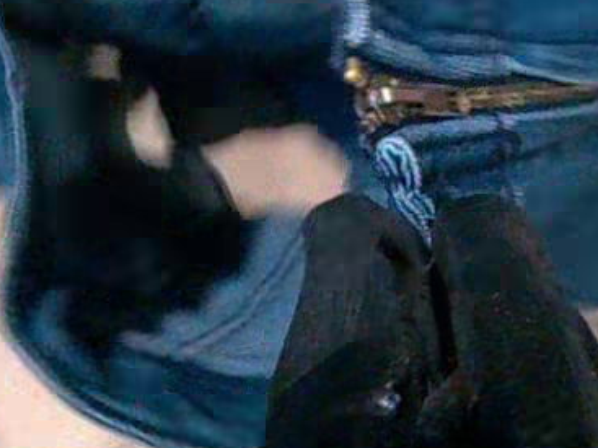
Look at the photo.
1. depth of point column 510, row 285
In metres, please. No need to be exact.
0.07m
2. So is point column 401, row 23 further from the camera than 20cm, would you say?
no
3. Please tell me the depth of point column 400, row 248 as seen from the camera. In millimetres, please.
76mm
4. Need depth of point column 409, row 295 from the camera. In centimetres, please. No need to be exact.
7cm
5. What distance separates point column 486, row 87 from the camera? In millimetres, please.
123mm
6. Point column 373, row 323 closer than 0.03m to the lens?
no
